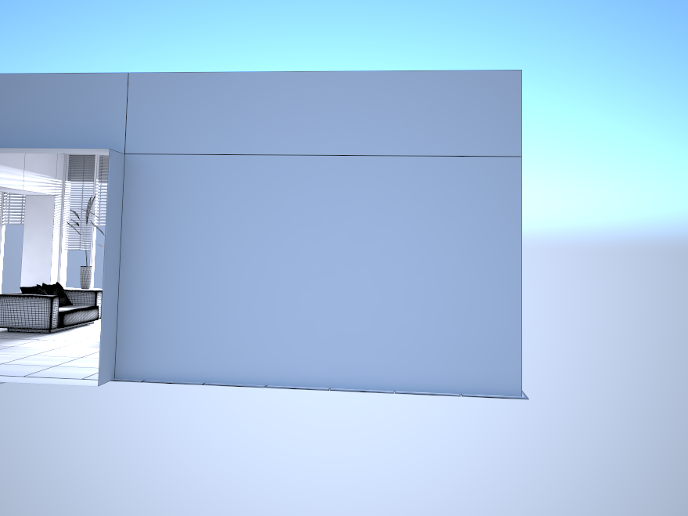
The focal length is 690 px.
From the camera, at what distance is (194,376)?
22.3 ft

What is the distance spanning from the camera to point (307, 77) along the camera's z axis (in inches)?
262

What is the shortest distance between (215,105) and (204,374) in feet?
8.65

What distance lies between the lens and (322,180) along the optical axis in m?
6.65

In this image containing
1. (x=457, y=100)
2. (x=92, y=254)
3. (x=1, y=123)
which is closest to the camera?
(x=457, y=100)

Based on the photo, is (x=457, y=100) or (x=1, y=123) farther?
(x=1, y=123)

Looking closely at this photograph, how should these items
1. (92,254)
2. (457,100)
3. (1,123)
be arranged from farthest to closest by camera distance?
(92,254)
(1,123)
(457,100)

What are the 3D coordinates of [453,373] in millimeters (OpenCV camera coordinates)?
(1018, 1063, 6560)

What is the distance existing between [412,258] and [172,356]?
8.25ft

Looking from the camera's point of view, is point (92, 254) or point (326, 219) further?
point (92, 254)

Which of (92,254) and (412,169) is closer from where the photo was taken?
(412,169)

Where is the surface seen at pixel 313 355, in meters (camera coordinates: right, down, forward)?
(-0.29, 0.93, 6.68)

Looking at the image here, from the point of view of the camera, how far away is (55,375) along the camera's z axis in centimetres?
697

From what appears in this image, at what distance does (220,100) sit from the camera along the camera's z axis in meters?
6.74

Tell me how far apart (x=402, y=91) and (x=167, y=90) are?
7.74 feet

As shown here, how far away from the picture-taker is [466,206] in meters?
6.53

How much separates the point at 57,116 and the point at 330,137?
2.82 metres

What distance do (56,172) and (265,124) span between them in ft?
26.2

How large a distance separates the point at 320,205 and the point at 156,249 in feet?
5.52

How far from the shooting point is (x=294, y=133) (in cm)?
667

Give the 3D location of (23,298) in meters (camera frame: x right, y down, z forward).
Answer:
(-4.63, 0.59, 9.98)

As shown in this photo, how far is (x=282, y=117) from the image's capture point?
21.9ft

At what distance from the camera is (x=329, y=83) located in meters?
6.63
